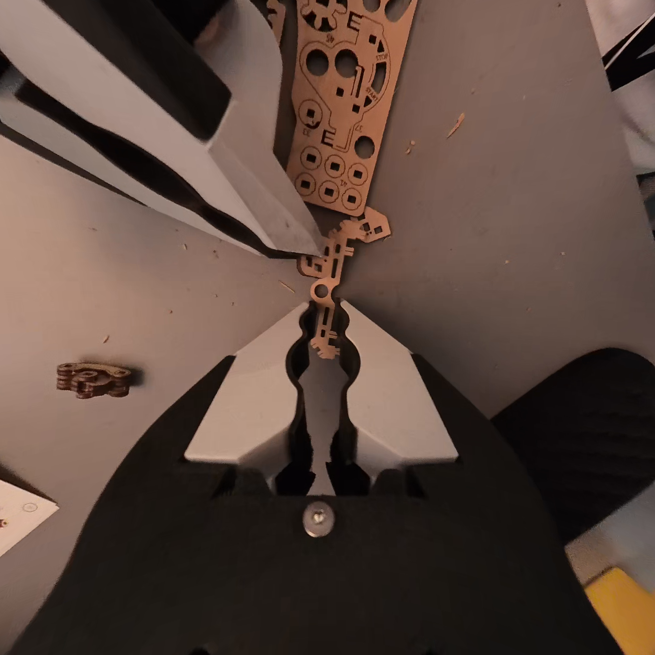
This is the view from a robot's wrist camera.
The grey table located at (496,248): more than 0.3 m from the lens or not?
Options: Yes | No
No
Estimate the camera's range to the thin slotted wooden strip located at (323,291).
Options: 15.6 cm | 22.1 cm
15.6 cm
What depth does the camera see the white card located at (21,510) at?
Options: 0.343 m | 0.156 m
0.156 m
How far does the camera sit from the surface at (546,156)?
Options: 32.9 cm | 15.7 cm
15.7 cm
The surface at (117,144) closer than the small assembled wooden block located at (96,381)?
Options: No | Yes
Yes
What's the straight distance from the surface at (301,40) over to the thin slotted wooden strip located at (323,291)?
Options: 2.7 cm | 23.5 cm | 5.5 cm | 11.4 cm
11.4 cm
